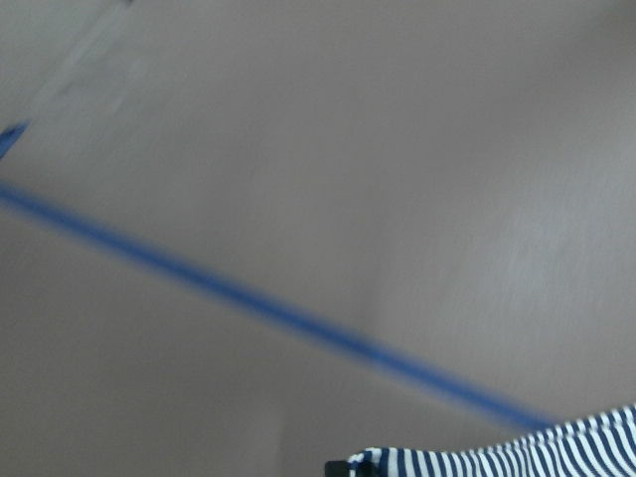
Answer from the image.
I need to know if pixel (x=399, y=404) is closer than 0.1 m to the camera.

no

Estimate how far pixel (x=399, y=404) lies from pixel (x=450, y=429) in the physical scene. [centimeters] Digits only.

2.4

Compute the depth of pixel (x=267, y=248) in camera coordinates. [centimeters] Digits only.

24.2

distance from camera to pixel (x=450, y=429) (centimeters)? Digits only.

20.7

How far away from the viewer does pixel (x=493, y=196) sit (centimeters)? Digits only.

26.8

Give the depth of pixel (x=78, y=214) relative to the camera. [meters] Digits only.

0.243

